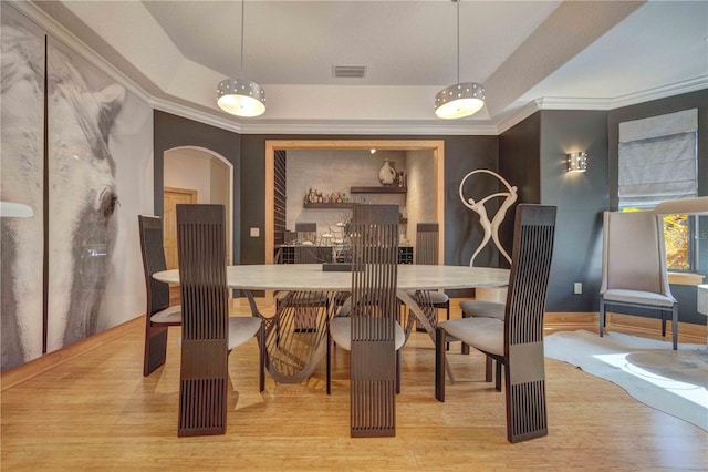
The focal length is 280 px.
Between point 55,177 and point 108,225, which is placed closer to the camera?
point 55,177

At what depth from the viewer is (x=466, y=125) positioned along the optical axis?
4012 millimetres

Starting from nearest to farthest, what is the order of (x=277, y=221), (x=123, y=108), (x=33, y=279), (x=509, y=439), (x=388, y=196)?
(x=509, y=439), (x=33, y=279), (x=123, y=108), (x=277, y=221), (x=388, y=196)

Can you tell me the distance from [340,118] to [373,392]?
10.9 feet

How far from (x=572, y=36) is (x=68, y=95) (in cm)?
415

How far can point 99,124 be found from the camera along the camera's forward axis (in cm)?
263

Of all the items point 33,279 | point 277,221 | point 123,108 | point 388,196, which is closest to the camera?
point 33,279

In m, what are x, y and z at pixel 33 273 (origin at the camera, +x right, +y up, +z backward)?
(-2.27, -0.26, -2.02)

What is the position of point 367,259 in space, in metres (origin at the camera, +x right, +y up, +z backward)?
(0.07, -0.12, -1.38)

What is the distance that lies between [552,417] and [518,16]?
3.06 metres

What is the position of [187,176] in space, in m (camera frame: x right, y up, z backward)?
(-3.36, 1.19, -5.75)

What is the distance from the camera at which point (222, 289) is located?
1402mm

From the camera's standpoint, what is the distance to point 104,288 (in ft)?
8.80

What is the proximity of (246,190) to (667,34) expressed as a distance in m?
4.43

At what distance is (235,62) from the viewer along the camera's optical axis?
3.19m

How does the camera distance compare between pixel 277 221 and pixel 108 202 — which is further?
pixel 277 221

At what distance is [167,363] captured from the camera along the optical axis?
226 cm

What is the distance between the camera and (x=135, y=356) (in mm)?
2404

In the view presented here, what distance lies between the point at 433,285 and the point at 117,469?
1.65 m

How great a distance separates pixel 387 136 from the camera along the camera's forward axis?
159 inches

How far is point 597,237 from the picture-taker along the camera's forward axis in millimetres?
3242

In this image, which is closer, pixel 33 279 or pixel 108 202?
pixel 33 279

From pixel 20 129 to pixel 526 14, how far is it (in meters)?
3.98
